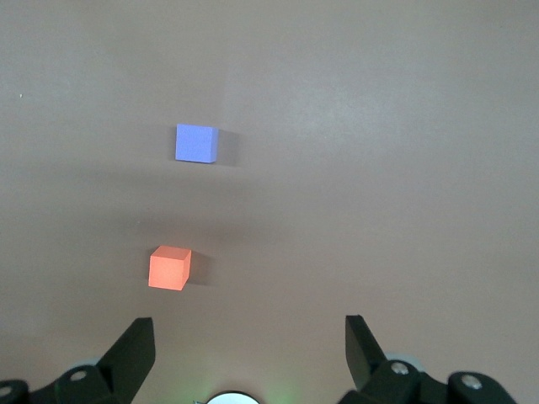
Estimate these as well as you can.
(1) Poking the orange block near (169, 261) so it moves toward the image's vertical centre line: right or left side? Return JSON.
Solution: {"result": "left"}
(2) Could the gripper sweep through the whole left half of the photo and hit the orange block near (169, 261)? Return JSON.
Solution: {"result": "yes"}
